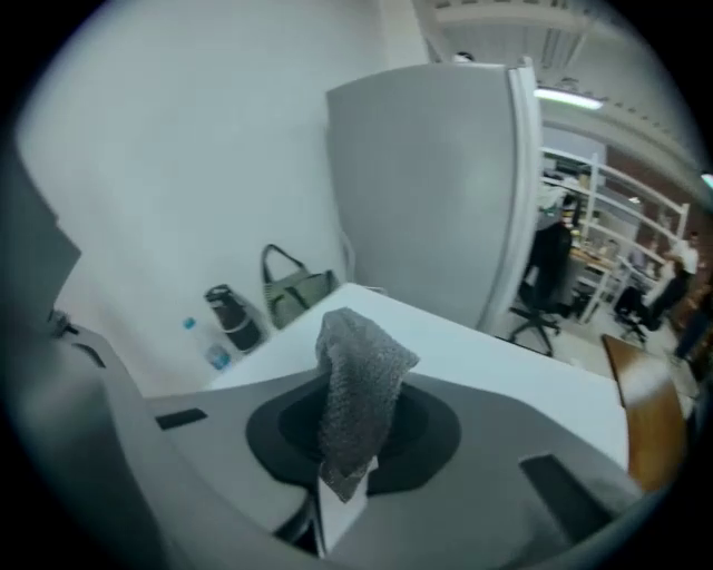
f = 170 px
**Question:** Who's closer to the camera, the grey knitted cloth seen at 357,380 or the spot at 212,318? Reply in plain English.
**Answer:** Of the grey knitted cloth seen at 357,380 and the spot at 212,318, the camera is closer to the grey knitted cloth seen at 357,380.

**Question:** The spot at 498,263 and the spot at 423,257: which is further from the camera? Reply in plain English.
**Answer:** For the spot at 498,263 versus the spot at 423,257, the deeper object is the spot at 423,257.

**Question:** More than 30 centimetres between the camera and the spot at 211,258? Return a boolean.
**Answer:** True

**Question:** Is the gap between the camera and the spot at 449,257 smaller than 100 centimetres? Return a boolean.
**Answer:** True

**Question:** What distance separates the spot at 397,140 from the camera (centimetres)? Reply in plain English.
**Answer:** The scene depth at the spot at 397,140 is 37.4 centimetres.

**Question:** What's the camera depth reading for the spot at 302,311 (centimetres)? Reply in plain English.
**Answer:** The picture puts the spot at 302,311 at a depth of 45.9 centimetres.

